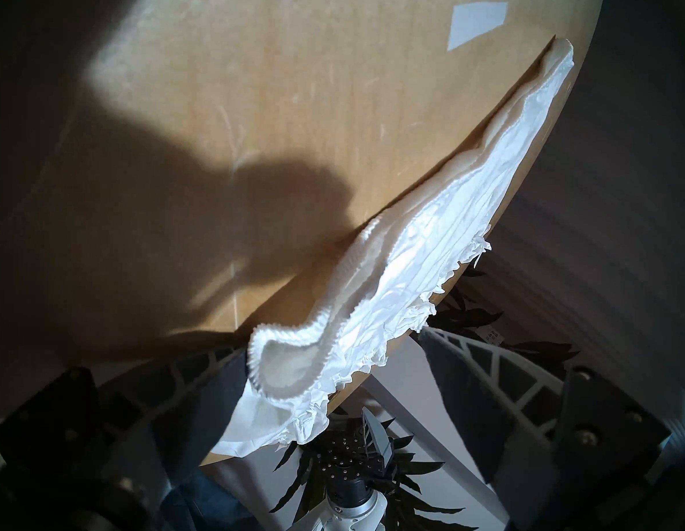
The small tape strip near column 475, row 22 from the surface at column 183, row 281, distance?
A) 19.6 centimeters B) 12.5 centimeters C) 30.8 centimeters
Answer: B
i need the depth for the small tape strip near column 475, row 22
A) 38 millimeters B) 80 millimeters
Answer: B
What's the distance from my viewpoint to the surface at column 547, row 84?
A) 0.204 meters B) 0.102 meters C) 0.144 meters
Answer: C
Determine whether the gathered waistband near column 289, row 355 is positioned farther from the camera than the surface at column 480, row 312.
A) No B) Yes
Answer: A
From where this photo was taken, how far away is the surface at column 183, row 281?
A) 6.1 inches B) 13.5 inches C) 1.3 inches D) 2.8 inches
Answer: D
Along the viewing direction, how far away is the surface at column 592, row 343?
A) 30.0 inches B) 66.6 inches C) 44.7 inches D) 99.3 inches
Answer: C
